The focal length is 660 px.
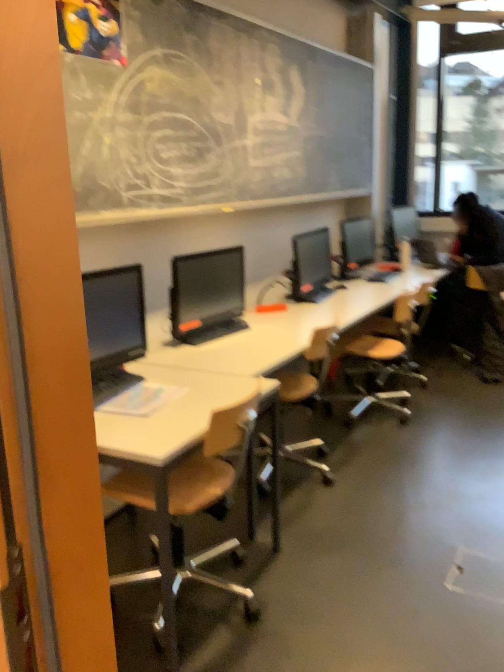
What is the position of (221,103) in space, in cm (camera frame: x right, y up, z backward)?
(-17, 127, -358)

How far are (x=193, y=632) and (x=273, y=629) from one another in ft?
0.88

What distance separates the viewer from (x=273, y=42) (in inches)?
159

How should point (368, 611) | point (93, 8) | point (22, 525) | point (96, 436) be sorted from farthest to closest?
point (93, 8) → point (368, 611) → point (96, 436) → point (22, 525)

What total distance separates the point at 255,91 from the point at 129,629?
3024 mm

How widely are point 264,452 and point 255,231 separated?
2196 mm

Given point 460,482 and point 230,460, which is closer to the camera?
point 230,460

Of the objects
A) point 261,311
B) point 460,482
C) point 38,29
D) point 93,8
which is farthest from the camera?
point 261,311

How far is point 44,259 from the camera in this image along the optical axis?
0.66 meters

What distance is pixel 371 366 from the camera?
449 centimetres

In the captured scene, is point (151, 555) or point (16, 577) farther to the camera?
point (151, 555)

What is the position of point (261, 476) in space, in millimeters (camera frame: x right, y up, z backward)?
(38, -577, -2698)

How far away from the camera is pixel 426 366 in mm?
4957

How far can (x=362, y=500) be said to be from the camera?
3.06m

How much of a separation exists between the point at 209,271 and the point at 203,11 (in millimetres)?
1326

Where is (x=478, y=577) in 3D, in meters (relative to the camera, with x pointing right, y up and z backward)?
(0.85, -0.91, -2.48)

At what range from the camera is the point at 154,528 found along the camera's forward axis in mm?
2083

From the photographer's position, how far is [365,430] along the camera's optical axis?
389 centimetres

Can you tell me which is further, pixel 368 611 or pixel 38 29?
pixel 368 611

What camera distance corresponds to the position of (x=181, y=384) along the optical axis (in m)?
2.47

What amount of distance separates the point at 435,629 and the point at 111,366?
1.53 meters

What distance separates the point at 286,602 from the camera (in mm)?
2364

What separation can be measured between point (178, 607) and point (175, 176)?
6.57ft
